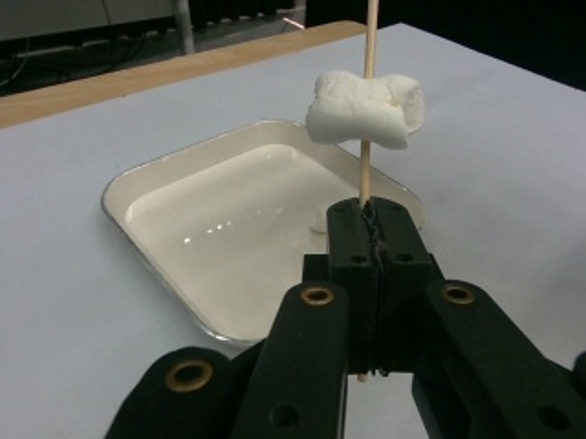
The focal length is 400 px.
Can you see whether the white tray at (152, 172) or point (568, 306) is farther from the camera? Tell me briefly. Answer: The white tray at (152, 172) is deeper.
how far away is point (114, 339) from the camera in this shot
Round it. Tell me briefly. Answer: Looks like 19 centimetres.
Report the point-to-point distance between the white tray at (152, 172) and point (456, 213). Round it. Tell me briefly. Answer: About 20 centimetres.
